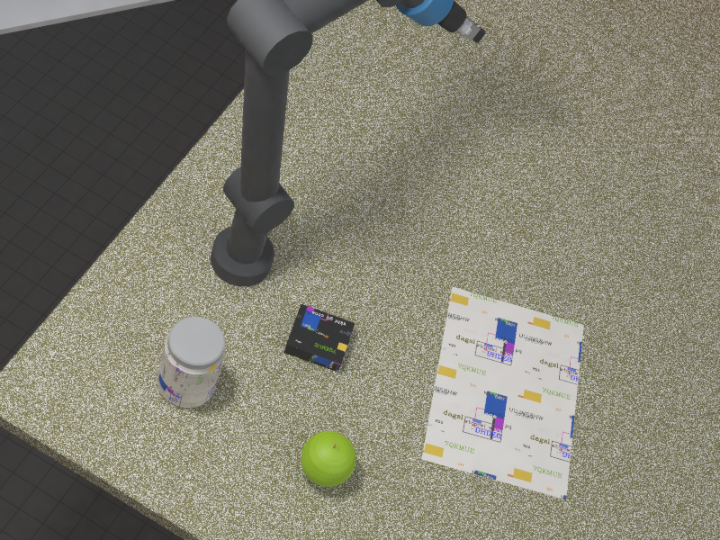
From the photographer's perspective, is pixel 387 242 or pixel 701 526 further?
pixel 387 242

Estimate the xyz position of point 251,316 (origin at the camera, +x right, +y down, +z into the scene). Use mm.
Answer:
(-154, 66, 1889)

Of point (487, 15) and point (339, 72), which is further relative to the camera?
point (487, 15)

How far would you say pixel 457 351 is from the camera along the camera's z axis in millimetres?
1936

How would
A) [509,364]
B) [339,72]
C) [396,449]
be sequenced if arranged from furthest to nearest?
1. [339,72]
2. [509,364]
3. [396,449]

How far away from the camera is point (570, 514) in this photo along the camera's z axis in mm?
1831

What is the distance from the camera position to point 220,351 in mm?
1709

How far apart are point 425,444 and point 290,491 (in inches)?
8.19

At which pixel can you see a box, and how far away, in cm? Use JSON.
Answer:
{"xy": [319, 337], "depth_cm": 186.5}

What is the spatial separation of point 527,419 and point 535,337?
5.61 inches

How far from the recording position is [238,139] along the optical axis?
206.1 cm

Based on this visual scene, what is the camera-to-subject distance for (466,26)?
5.722ft

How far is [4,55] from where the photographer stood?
3129mm

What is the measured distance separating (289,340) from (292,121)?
1.380ft

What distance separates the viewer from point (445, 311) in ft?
6.463

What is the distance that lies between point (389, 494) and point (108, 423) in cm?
38.5

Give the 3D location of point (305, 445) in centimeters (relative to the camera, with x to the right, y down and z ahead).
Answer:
(-7.2, 23.1, 174.6)

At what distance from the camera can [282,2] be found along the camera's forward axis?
148.3cm
